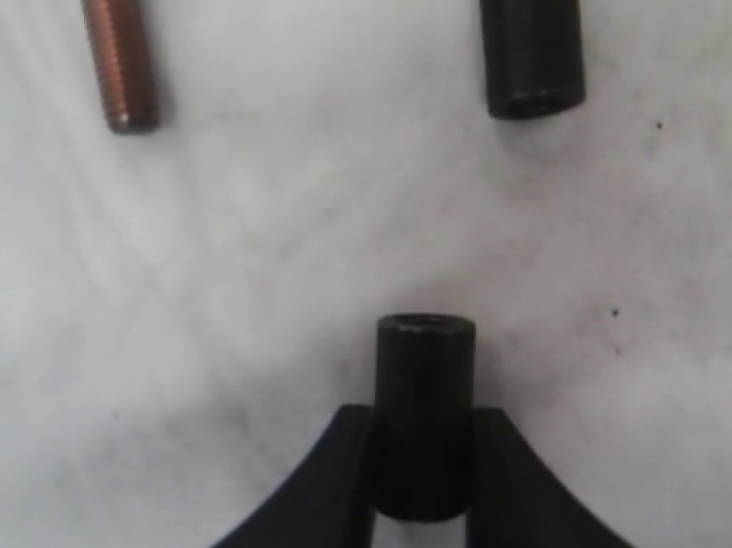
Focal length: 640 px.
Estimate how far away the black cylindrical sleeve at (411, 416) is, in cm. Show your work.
Real span ≈ 1.7 cm
Edges: (373, 416), (470, 418)
Span in pixels = √((470 - 373)² + (418 - 416)²) = 97 px
Distance from the camera = focal length · real span / span in pixels = 640 · 1.7 / 97 = 11.2 cm
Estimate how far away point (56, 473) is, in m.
0.123
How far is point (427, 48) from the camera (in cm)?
12.4
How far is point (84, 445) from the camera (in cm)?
12.3
